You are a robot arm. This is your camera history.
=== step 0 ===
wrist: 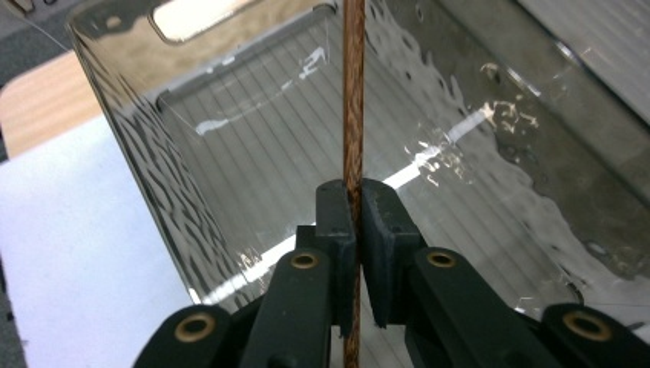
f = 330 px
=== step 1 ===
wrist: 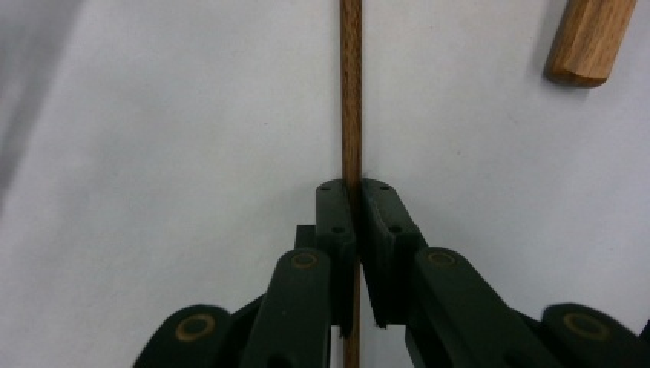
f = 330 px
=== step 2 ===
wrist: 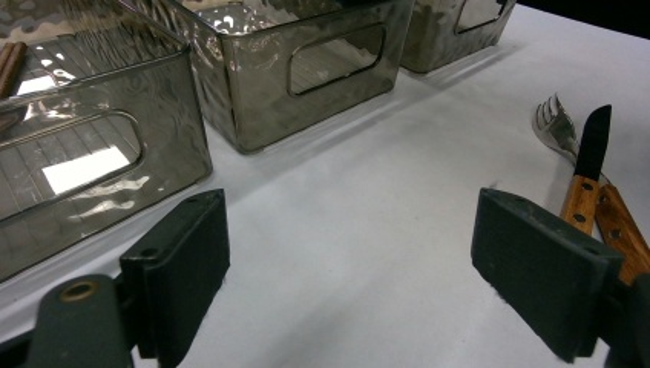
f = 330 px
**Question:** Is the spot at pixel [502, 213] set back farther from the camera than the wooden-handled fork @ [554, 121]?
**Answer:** No

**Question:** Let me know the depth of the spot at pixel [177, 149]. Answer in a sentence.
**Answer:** The camera's distance to the spot at pixel [177, 149] comes out to 16.8 centimetres.

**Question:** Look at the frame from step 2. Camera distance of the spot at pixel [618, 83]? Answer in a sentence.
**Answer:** The distance between the lens and the spot at pixel [618, 83] is 32.1 centimetres.

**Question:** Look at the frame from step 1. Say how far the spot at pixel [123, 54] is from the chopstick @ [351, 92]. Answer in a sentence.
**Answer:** Between the spot at pixel [123, 54] and the chopstick @ [351, 92], the distance is 7.3 centimetres.

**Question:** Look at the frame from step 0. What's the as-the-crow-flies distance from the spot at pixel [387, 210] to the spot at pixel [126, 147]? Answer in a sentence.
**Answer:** Measured in 3D, the distance from the spot at pixel [387, 210] to the spot at pixel [126, 147] is 11.5 centimetres.

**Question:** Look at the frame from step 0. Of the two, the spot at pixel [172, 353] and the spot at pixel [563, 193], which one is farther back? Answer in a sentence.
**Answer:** As for the spot at pixel [172, 353] and the spot at pixel [563, 193], the farther away is the spot at pixel [563, 193].

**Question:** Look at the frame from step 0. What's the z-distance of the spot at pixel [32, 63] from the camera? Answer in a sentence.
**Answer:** The estimated depth of the spot at pixel [32, 63] from the camera is 119.4 centimetres.

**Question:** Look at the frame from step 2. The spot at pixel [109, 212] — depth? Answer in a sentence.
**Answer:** The depth of the spot at pixel [109, 212] is 16.0 centimetres.

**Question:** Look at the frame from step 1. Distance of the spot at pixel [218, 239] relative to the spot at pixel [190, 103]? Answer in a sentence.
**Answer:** The segment joining the spot at pixel [190, 103] and the spot at pixel [218, 239] has a length of 4.5 centimetres.

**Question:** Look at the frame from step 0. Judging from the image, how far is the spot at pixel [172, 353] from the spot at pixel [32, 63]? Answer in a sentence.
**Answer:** Measured in 3D, the distance from the spot at pixel [172, 353] to the spot at pixel [32, 63] is 160.7 centimetres.

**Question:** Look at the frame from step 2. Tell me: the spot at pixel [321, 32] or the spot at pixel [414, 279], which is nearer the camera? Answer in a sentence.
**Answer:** Measured from the camera, the closer of the spot at pixel [321, 32] and the spot at pixel [414, 279] is the spot at pixel [414, 279].

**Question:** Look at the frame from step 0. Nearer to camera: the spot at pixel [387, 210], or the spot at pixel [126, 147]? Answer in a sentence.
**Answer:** Of the spot at pixel [387, 210] and the spot at pixel [126, 147], the camera is closer to the spot at pixel [387, 210].

